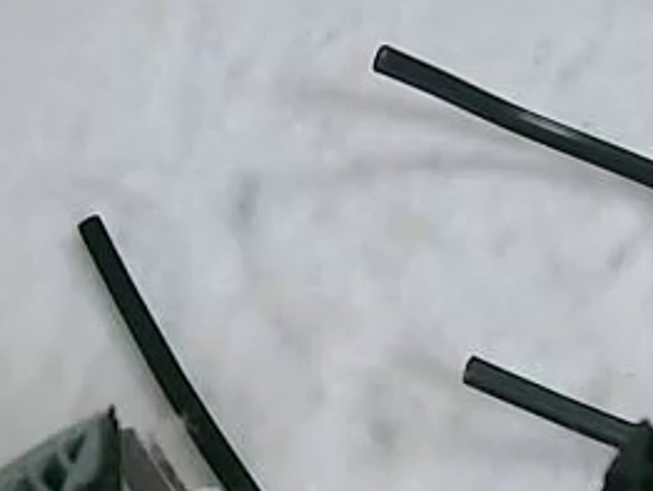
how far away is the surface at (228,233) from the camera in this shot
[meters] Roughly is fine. 0.23
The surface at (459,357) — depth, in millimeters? 219
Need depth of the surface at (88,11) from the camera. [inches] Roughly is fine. 10
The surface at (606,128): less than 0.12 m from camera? No.
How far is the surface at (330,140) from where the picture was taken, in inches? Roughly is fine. 10
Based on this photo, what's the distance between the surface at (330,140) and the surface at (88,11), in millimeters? 68
